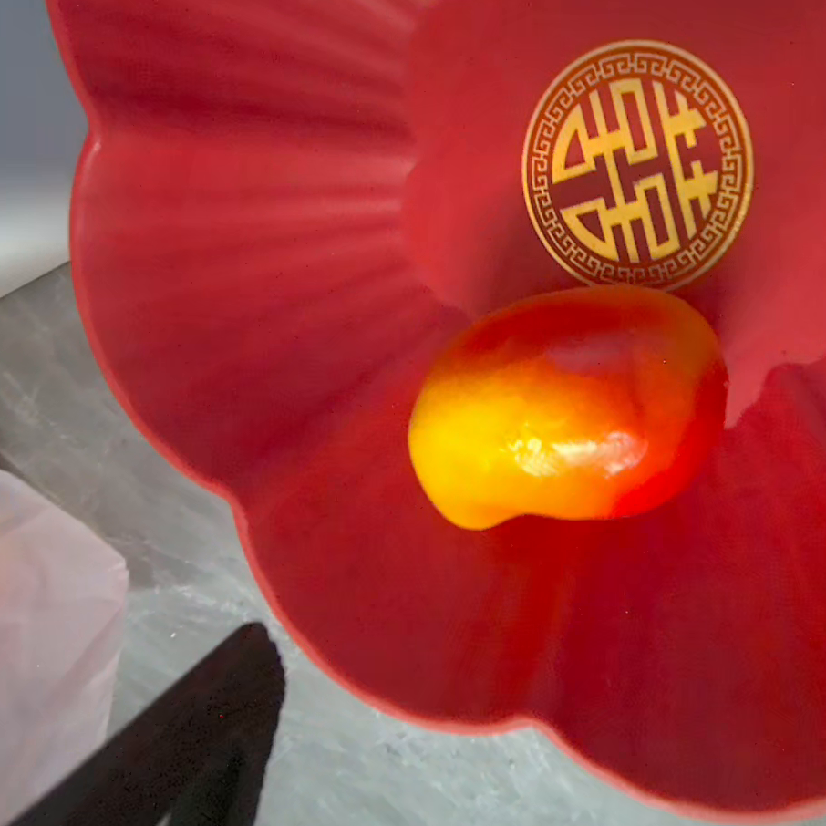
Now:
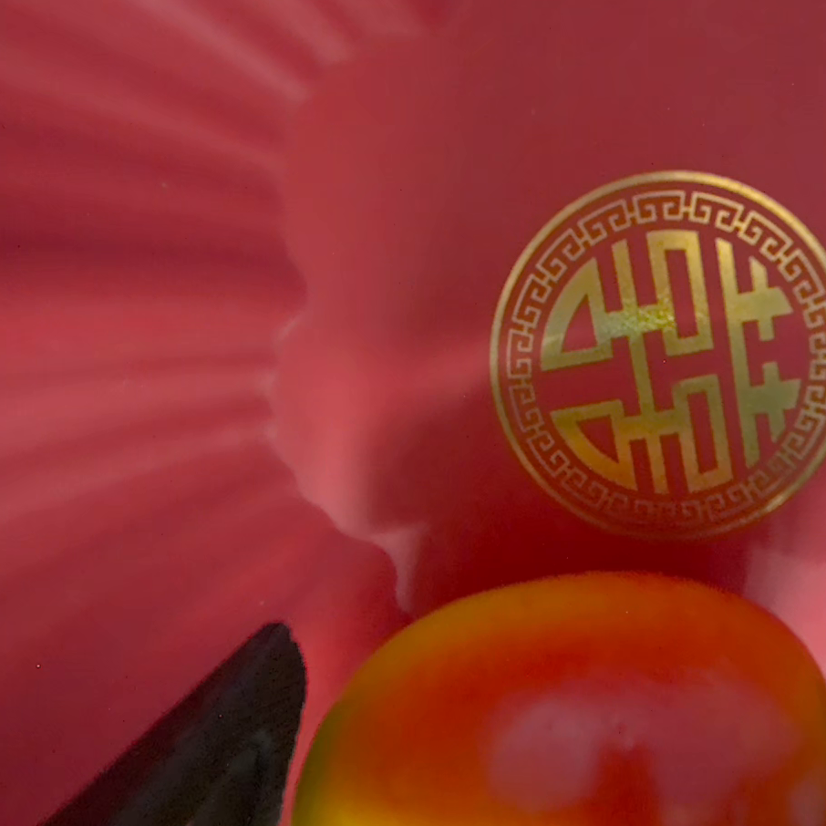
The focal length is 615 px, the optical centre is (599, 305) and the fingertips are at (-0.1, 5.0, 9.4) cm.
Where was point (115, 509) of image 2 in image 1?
[317, 275]
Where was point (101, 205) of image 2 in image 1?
[312, 95]
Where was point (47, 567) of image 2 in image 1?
[283, 304]
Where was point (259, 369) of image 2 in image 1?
[392, 197]
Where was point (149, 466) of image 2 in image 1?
[334, 252]
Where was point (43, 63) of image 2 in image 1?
[283, 17]
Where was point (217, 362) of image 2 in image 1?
[370, 192]
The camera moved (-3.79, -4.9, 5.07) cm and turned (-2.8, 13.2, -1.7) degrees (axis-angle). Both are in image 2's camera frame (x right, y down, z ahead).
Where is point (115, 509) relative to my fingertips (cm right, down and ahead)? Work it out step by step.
Match in image 1: (317, 275)
Lens distortion: small
With the camera's turn undone = (317, 275) rotated by (2.8, -13.2, 1.7) degrees = (121, 226)
Shift in y = 226 - 509 = -283 px
Pixels from centre = 226 - 305 = -79 px
Depth = (focal length * move down - pixels from centre * move ahead) / shift = (615 * (-4.9) - (-79) * 5.07) / (-283) = (-3013.5 - (-400.53)) / (-283) = -2612.97 / (-283) = 9.2 cm
Right of the camera ≈ -7.3 cm
Down from the camera ≈ 2.9 cm
From the fingertips = (right, down, depth) - fingertips = (-7.3, 2.9, 9.2) - (-0.1, 5.0, 9.4) = (-7.2, -2.1, -0.2) cm
If I closed now, would that point be between the fingertips? no
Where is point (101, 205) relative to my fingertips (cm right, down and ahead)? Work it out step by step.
Match in image 1: (312, 95)
Lens distortion: small, but non-square pixels can throw off triangulation
Depth ≈ 8.7 cm
Right of the camera = (x - centre x) * depth / focal length = (101 - 599) * 8.7 / 615 = -7.0 cm
Down from the camera = (y - centre y) * depth / focal length = (205 - 305) * 8.7 / 615 = -1.4 cm
From the fingertips = (right, down, depth) - fingertips = (-7.0, -1.4, 8.7) - (-0.1, 5.0, 9.4) = (-6.9, -6.4, -0.7) cm
If I closed now, would that point be between the fingertips? no
